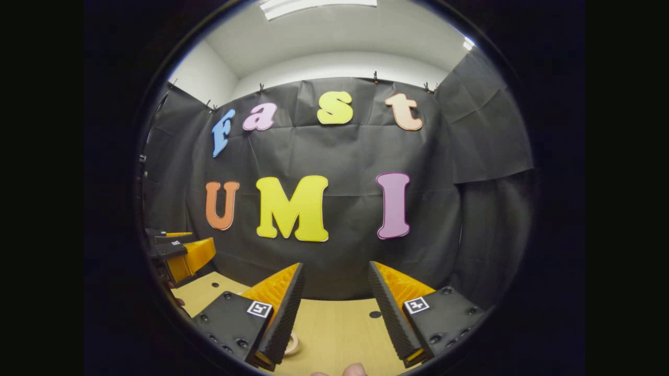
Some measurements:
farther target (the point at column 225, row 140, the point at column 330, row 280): point at column 225, row 140
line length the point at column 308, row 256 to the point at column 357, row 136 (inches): 27.2
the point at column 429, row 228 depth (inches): 28.8
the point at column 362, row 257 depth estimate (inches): 29.2
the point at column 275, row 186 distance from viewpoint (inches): 31.0
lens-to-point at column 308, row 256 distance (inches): 29.8
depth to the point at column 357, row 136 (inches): 30.2
